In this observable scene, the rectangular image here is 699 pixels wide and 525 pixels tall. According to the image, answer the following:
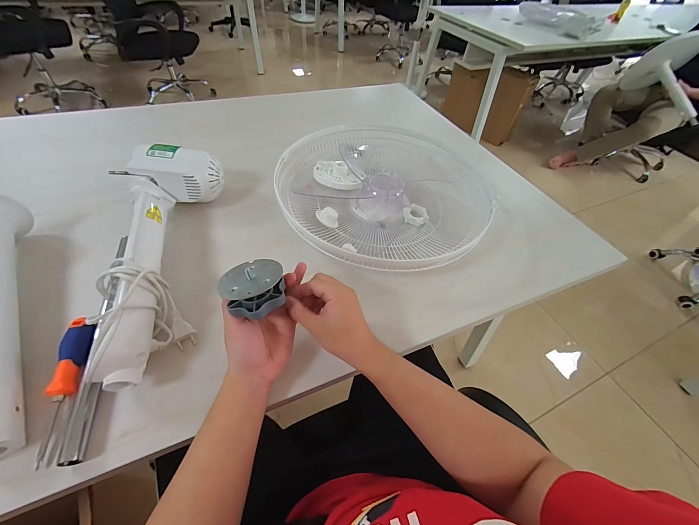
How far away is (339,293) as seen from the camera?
0.39 m

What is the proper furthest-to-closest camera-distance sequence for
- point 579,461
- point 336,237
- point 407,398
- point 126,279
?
point 579,461 → point 336,237 → point 126,279 → point 407,398

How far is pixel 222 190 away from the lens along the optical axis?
63.8cm

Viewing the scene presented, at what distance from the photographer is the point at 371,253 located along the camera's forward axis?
0.56 meters

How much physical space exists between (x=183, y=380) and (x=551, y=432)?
1448 mm

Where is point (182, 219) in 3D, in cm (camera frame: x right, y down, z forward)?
(-33.7, -8.6, 59.7)

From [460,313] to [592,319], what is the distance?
136.9cm

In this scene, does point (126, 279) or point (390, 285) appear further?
point (390, 285)

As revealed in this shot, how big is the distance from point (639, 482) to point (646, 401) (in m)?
0.32

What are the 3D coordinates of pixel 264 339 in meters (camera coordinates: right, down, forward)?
(-0.114, 0.103, 0.396)

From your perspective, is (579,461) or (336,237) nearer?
(336,237)

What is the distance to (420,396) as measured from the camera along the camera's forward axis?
36.8 cm

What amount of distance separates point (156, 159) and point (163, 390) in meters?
0.42

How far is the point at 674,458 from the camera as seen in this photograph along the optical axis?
1141 millimetres

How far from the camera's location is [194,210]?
61.9 cm

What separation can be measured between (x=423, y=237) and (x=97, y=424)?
583 mm

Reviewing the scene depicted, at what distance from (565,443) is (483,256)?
3.767ft

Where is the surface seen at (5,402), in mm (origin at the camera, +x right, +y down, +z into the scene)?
(-404, 164, 348)

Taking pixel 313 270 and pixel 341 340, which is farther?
pixel 313 270

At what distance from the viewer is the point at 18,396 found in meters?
0.37

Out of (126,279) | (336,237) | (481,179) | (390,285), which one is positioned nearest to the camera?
(126,279)

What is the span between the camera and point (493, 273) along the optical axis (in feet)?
1.97

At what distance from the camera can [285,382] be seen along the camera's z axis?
0.41 m
